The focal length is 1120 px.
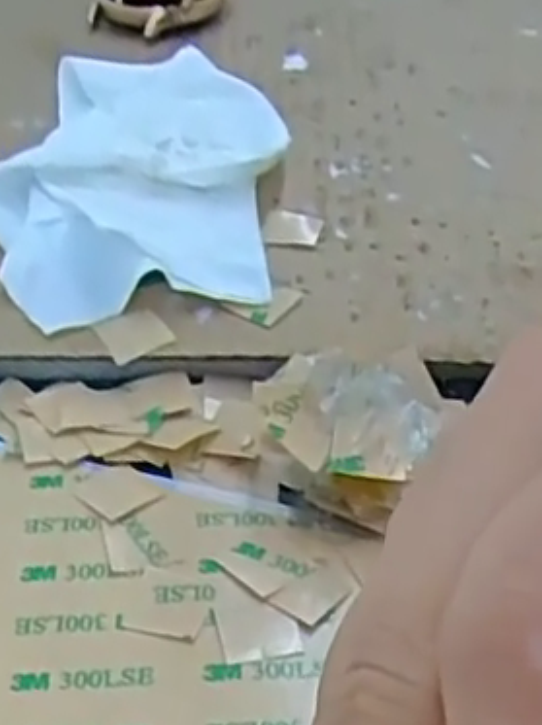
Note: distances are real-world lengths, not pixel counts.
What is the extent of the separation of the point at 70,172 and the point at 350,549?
13.3 centimetres

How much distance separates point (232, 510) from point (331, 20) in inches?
8.77

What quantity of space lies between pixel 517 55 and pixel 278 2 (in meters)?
0.083

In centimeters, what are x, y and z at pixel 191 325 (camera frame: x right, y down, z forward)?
(-1.9, -0.8, 26.9)

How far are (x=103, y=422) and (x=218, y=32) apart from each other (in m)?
0.194

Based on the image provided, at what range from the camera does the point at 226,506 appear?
23.7cm

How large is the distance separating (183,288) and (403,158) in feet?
0.305

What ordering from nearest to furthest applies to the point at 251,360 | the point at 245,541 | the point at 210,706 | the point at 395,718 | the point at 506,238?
the point at 395,718, the point at 210,706, the point at 245,541, the point at 251,360, the point at 506,238

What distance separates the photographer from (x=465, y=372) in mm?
268

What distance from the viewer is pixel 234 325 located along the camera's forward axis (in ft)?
0.888

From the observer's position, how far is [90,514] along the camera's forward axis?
23.3 centimetres

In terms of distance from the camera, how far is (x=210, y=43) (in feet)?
1.321

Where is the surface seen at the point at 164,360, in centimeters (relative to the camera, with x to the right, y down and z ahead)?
(-2.5, 0.0, 26.6)

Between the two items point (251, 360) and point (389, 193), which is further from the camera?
point (389, 193)

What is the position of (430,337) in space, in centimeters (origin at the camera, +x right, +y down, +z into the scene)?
(3.7, -0.6, 26.9)

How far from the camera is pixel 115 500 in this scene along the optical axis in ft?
0.776

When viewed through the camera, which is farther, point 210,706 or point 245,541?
point 245,541

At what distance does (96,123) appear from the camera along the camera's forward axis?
1.046ft

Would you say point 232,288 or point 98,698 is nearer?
point 98,698

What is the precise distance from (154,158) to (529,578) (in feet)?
0.787

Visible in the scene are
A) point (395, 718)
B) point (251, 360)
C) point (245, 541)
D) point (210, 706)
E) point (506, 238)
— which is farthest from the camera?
point (506, 238)

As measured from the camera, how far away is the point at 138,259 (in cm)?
26.9

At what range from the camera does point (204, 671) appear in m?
0.203
